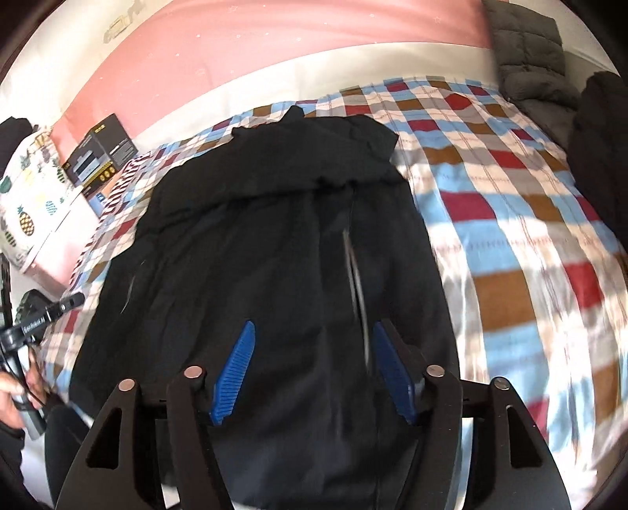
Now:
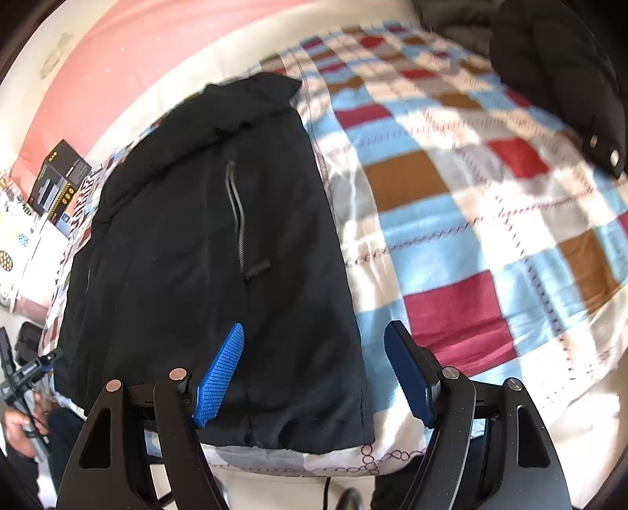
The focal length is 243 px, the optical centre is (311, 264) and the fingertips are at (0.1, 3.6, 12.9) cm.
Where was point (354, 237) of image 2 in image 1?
[463, 352]
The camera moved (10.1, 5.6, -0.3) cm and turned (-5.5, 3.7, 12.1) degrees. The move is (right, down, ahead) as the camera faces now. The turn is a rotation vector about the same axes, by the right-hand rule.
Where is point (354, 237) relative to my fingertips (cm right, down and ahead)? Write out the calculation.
Same point in image 1: (463, 352)
Lens distortion: too large to triangulate
Depth ≈ 19.3 cm
Right of the camera = (x - centre x) · depth / focal length = (354 - 311) · 19.3 / 243 = 3.4 cm
Down from the camera = (y - centre y) · depth / focal length = (237 - 264) · 19.3 / 243 = -2.1 cm
Offset = (right, down, depth) - fingertips = (3.4, -2.1, 19.3) - (0.1, 3.6, 12.9) = (3.3, -5.7, 6.4) cm
Between the fingers? no
